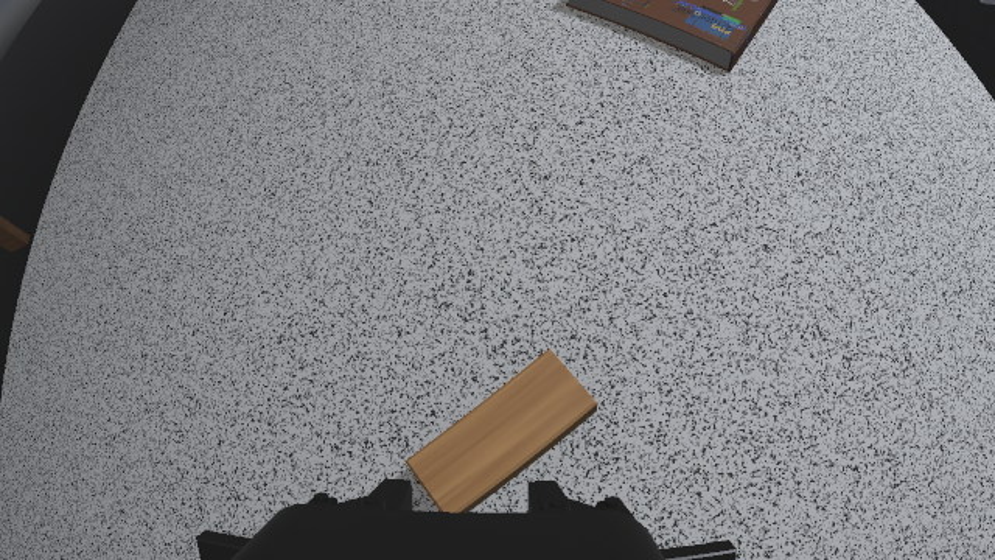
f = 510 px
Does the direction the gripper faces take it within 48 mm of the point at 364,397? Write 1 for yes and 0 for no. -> 0
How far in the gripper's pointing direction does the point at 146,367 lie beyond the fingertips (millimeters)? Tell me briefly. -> Around 141 mm forward.
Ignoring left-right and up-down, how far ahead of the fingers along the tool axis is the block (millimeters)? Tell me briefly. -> 66 mm or so.
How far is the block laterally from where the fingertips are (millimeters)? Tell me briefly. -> Roughly 11 mm to the right.
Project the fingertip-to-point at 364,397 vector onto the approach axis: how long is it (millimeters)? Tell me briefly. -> Still 110 mm.
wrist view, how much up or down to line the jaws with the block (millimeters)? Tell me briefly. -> Approximately 3 mm up.
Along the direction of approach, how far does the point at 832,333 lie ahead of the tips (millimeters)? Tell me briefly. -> That'd be 81 mm.
